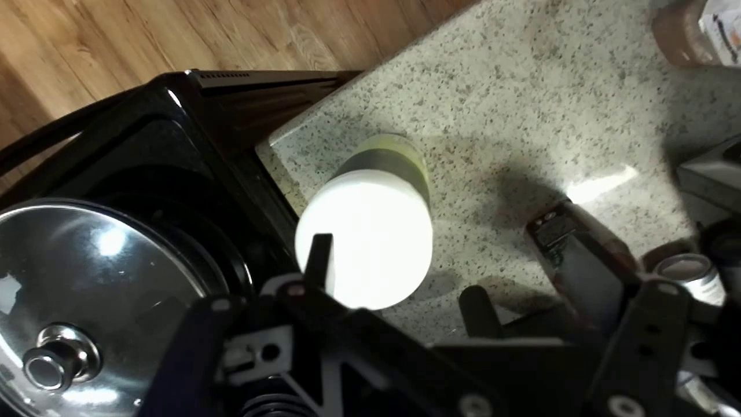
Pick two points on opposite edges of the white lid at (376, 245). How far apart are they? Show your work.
Real size ≈ 8.3 cm
Endpoints: (319, 192), (418, 285)
Apparent size = √((418 - 319)² + (285 - 192)²) = 136 px
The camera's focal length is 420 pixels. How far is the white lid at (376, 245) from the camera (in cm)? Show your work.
Distance = focal length × real size / apparent size = 420 × 8.3 / 136 = 25.6 cm
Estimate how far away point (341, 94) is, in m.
0.437
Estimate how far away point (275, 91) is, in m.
0.639
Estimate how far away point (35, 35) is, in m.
1.294
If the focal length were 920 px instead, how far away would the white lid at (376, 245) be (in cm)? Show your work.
Distance = focal length × real size / apparent size = 920 × 8.3 / 136 = 56.1 cm
